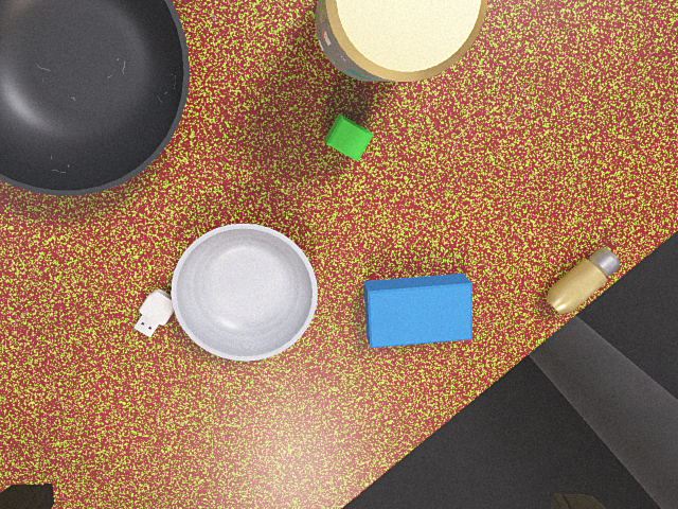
Query: Please give the horizontal and the vertical move that line up the jaws with the can seen at (396, 36). In metres, please.
Result: The offset is 0.034m to the right and 0.099m up.
Query: What's the depth of the bowl seen at (88, 91) in this frame? In metres, please.
Result: I'd estimate 0.360m.
Query: How far forward of the tool tip is the plug seen at (583, 281), along the tool axis? In metres, please.
Result: Still 0.258m.
Query: What translation, sideways and vertical only, points the jaws at the bowl seen at (88, 91)? In metres, please.
Result: Roughly 0.130m to the left and 0.072m up.
Query: Check the distance from my fingertips to the plug seen at (155, 312). In metres, please.
Result: Around 0.281m, I'd say.
